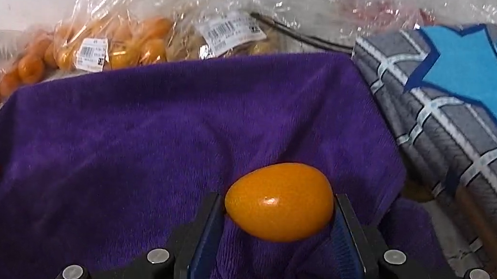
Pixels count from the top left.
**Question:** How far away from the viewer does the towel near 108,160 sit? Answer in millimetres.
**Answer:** 186 mm.

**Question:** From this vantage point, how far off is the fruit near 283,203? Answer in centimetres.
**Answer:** 10 cm.

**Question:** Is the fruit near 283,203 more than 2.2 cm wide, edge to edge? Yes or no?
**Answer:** Yes.

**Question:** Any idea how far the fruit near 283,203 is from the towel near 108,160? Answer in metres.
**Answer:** 0.15 m.

